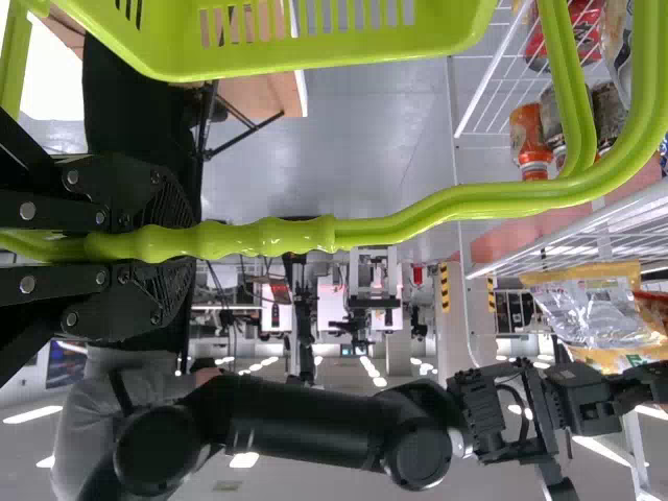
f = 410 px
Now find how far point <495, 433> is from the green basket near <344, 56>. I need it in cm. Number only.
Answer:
41.3
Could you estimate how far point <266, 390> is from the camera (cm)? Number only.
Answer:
44.1
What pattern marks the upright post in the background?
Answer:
Black and yellow diagonal stripes
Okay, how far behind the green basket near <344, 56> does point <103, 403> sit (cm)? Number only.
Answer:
78.8
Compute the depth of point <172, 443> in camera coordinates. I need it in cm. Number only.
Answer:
39.2
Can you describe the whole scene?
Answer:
The view is turned on its side and shows a bright indoor space with a grey floor and rows of ceiling lights. A yellow-green basket and tubular frame fill much of the foreground, with a black jointed robot arm reaching towards white wire shelves stocked with cans and bags. More equipment and stands can be seen in the background.
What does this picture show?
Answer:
It is a sideways view of a large indoor workspace with a black robot arm, a bright green basket and frame, and wire shelves holding packaged goods.
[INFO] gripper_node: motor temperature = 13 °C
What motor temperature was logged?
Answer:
13 °C
